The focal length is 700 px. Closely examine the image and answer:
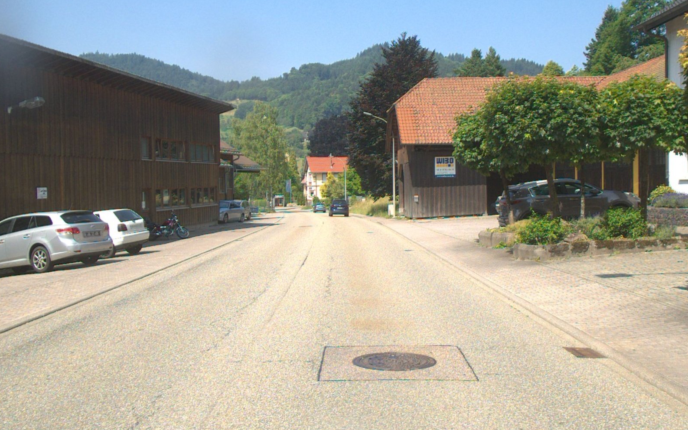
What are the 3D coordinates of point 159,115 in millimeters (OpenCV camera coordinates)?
(-9271, -4798, 35311)

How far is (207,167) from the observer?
41775mm

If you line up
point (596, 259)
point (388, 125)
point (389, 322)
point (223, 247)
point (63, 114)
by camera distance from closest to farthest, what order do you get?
point (389, 322)
point (596, 259)
point (223, 247)
point (63, 114)
point (388, 125)

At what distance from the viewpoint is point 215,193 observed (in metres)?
43.2

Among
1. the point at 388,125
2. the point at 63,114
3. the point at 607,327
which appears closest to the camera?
the point at 607,327

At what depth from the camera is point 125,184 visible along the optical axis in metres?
32.0

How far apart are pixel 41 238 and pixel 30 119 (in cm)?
891

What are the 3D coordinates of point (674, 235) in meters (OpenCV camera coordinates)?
(7.67, 0.46, 16.13)

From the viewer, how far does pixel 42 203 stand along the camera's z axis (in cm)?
2588

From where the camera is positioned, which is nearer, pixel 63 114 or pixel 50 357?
pixel 50 357

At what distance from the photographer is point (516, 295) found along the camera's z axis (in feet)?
36.6

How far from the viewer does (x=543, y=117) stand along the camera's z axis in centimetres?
1488

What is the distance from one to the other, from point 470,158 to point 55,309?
12180 millimetres

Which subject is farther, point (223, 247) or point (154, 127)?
point (154, 127)

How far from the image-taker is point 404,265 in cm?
1635

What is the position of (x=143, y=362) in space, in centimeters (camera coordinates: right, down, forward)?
(-196, 137, 691)

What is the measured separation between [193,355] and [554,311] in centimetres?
500

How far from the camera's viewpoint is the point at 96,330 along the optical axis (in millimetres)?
9050

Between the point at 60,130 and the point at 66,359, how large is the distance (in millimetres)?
21812

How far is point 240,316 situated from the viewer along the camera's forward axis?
9.40 meters

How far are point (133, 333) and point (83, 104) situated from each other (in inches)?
875

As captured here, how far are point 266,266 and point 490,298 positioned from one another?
6.83 metres

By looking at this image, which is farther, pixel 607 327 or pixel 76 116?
pixel 76 116
